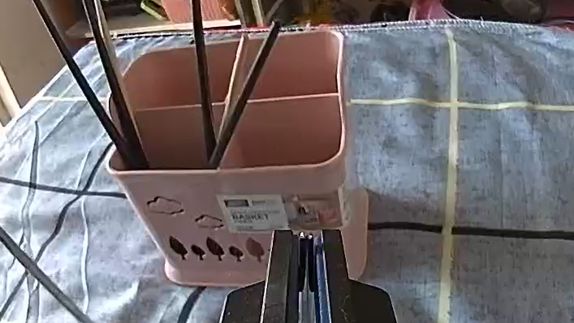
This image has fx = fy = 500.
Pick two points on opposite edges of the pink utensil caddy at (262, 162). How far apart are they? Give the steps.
Physical size ≈ 14.1 cm
Opposite edges: (118, 181), (346, 151)
Apparent size = √((346 - 118)² + (181 - 151)²) = 230 px
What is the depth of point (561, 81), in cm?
45.4
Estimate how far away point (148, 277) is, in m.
0.35
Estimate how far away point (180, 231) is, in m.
0.32
